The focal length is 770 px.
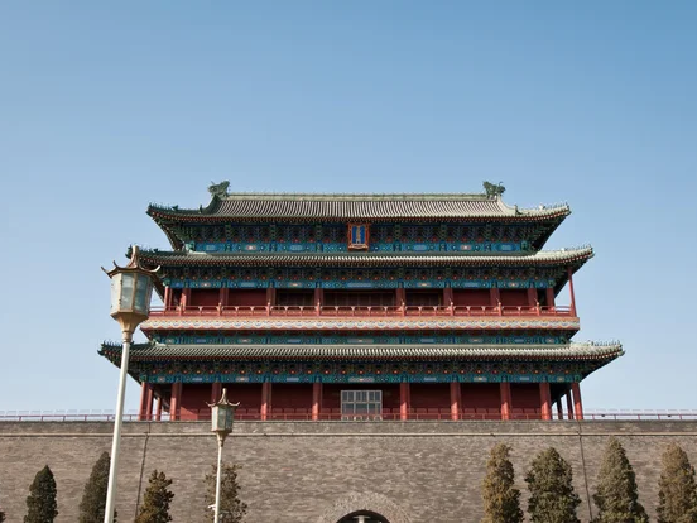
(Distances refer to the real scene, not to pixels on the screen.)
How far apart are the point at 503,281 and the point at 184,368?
1483cm

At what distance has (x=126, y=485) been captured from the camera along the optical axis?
2872cm

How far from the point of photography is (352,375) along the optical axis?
109ft

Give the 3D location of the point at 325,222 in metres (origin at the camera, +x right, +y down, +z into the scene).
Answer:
(-1.10, -1.81, 36.44)

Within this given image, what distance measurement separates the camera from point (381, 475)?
2919 cm

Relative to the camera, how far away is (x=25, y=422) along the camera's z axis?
30.2 m

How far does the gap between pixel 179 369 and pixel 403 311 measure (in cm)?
1002

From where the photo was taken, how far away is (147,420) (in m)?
30.4

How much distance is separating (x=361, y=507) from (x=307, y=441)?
3.27 meters

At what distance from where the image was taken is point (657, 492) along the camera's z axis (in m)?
28.6

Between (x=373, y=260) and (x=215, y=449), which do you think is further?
(x=373, y=260)

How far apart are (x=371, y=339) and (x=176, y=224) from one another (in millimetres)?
10768

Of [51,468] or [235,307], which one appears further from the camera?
[235,307]

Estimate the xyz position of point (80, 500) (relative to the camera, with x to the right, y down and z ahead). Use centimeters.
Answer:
(-980, 874, 2828)

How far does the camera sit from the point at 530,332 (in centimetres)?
3401

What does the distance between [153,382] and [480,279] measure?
601 inches

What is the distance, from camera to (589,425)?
30.1 meters

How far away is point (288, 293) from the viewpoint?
36.4 meters

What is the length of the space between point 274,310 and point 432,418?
8456 mm

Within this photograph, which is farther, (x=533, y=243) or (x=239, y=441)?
(x=533, y=243)

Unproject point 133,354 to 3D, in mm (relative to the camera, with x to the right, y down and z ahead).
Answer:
(-8918, 3845, 32079)
